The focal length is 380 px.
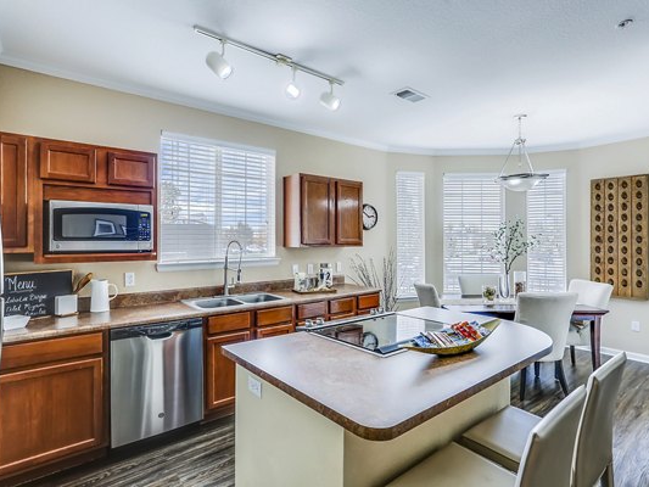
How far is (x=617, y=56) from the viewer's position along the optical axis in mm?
2659

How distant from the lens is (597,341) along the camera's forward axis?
3.72m

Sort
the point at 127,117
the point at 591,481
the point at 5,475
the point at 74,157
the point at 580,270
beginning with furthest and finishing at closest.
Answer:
the point at 580,270
the point at 127,117
the point at 74,157
the point at 5,475
the point at 591,481

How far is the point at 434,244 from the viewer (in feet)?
18.6

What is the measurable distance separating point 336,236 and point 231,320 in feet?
5.48

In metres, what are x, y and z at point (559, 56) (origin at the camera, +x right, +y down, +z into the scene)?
(1.63, -1.29, 2.66)

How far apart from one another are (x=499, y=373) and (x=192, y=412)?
226cm

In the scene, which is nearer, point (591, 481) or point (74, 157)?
point (591, 481)

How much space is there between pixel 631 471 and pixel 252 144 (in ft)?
13.0

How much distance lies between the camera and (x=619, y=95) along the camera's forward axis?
3.40 meters

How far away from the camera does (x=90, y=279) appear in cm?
288

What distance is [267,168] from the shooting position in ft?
13.5

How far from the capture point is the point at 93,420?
244 centimetres

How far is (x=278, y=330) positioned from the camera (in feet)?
11.0

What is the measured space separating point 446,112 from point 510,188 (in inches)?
40.6

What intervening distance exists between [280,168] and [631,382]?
4251mm

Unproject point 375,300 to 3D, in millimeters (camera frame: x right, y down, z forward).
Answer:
(560, 623, 4206)

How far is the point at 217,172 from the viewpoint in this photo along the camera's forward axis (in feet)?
12.2

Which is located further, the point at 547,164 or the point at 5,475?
the point at 547,164

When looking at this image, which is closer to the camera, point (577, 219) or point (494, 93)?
point (494, 93)

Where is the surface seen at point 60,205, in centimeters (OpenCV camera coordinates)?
(-179, -26, 256)

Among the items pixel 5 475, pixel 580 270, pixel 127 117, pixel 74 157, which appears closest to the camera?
pixel 5 475

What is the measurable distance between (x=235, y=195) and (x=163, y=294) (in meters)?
1.19
